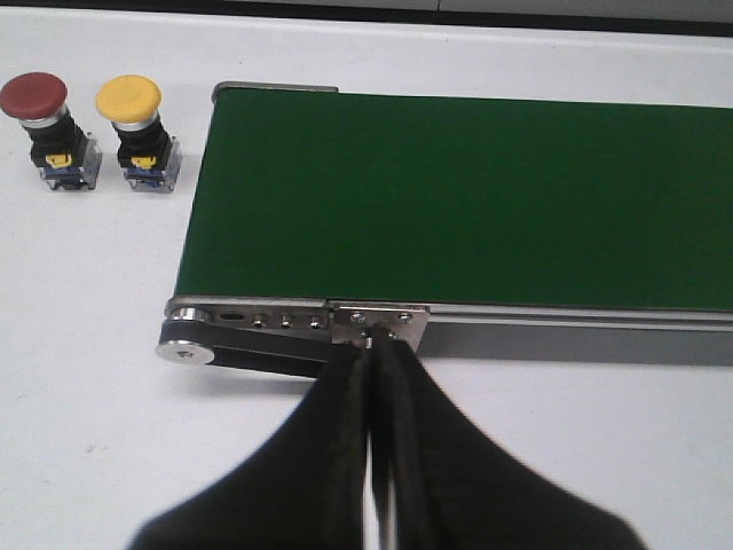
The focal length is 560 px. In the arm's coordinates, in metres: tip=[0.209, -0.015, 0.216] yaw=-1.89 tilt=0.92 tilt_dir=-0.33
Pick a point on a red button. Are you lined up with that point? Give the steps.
Red button: pixel (31, 96)
Where the gripper would land if lowered straight down: (342, 530)
Gap right in the picture ≈ -0.197 m
Gap up in the picture ≈ 0.220 m
Picture right, in the arm's axes = (cos(yaw), sin(yaw)) = (cos(-1.89), sin(-1.89)) = (-0.314, -0.949)
Picture up, in the arm's axes = (-sin(yaw), cos(yaw)) = (0.949, -0.314)
Move = gap right × picture right + gap up × picture up = -0.197 × (-0.314, -0.949) + 0.220 × (0.949, -0.314) = (0.271, 0.118) m
Goal = tip + move = (0.209, -0.015) + (0.271, 0.118) = (0.480, 0.103) m
Length of the move = √(0.271² + 0.118²) = 0.296 m
Lined up (within 0.02 m)? 0.296 ≥ 0.02, so no
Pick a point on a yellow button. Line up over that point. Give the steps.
Yellow button: pixel (128, 97)
Where the gripper would land if lowered straight down: (342, 530)
Gap right in the picture ≈ -0.141 m
Gap up in the picture ≈ 0.225 m
Picture right, in the arm's axes = (cos(yaw), sin(yaw)) = (cos(-1.89), sin(-1.89)) = (-0.314, -0.949)
Picture up, in the arm's axes = (-sin(yaw), cos(yaw)) = (0.949, -0.314)
Move = gap right × picture right + gap up × picture up = -0.141 × (-0.314, -0.949) + 0.225 × (0.949, -0.314) = (0.258, 0.063) m
Goal = tip + move = (0.209, -0.015) + (0.258, 0.063) = (0.467, 0.048) m
Length of the move = √(0.258² + 0.063²) = 0.266 m
Lined up already (within 0.02 m)? 0.266 ≥ 0.02, so no
